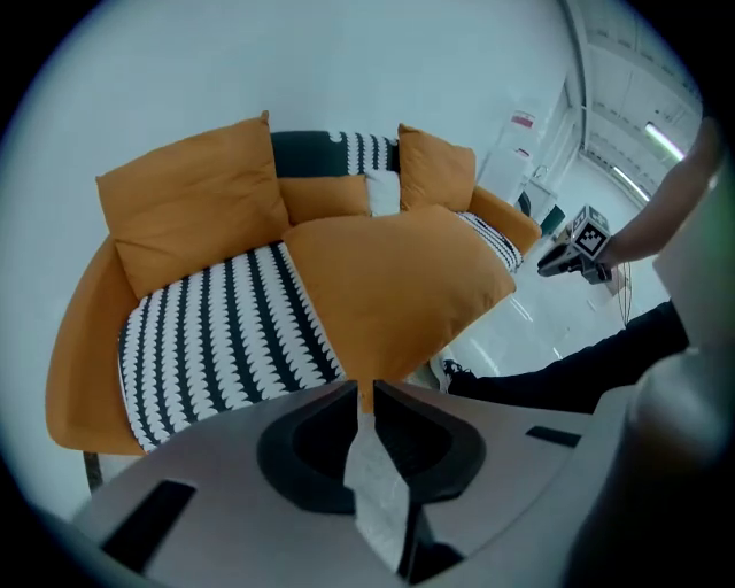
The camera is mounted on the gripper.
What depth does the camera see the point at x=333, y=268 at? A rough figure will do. 0.29 metres
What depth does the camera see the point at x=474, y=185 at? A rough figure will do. 0.81 metres
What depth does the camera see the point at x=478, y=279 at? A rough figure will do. 0.33 metres
